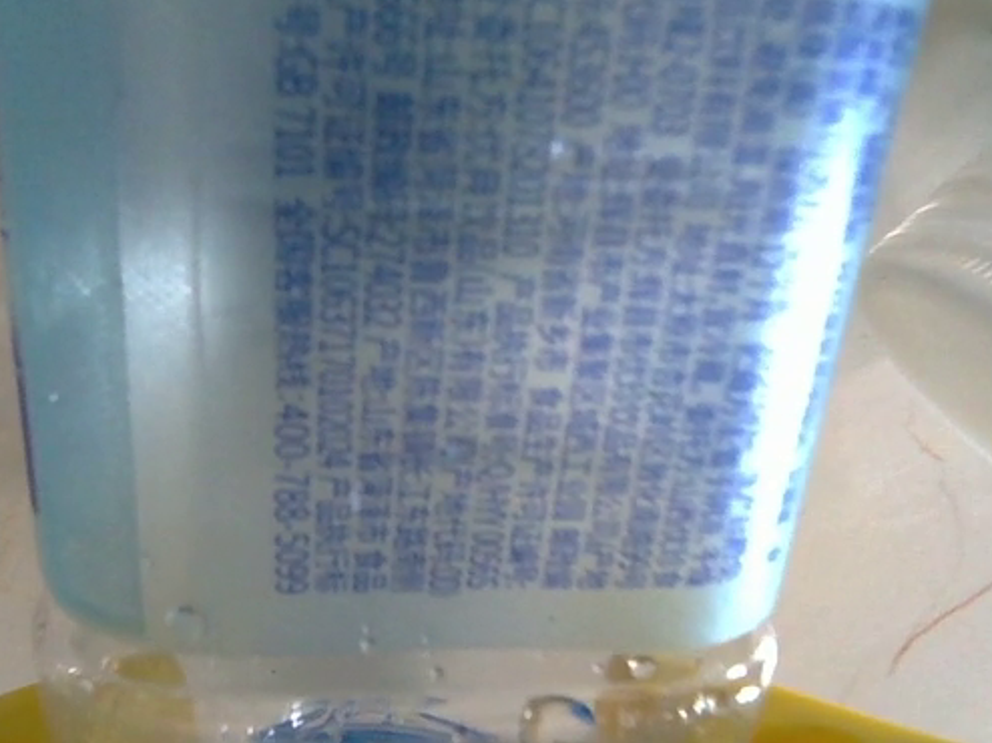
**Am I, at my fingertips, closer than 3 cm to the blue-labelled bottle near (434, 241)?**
No.

